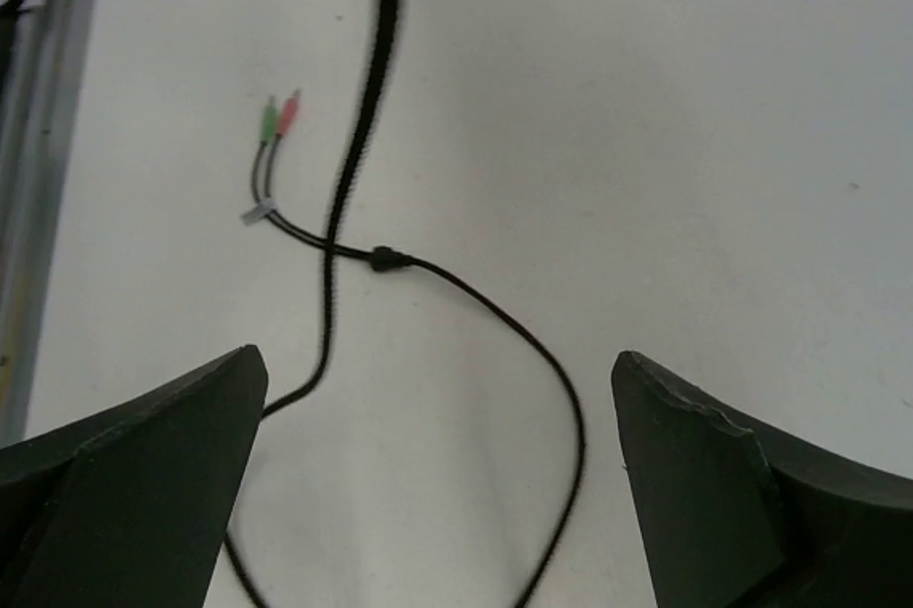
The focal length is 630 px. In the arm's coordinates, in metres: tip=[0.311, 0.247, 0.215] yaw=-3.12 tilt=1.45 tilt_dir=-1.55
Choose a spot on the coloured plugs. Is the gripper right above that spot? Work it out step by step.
Coloured plugs: pixel (284, 116)
Where the gripper would land: (452, 537)
Error right in the picture ~ -0.130 m
Error up in the picture ~ 0.293 m
Picture right, in the arm's axes = (cos(yaw), sin(yaw)) = (cos(-3.12), sin(-3.12)) = (-1.000, -0.022)
Picture up, in the arm's axes = (-sin(yaw), cos(yaw)) = (0.022, -1.000)
Move = error right * picture right + error up * picture up = -0.130 * (-1.000, -0.022) + 0.293 * (0.022, -1.000) = (0.136, -0.290) m
New position = tip + move = (0.311, 0.247) + (0.136, -0.290) = (0.447, -0.043) m
Distance to move = sqrt(0.136**2 + (-0.290)**2) = 0.320 m
Lined up (within 0.02 m)? 0.320 >= 0.02, so no
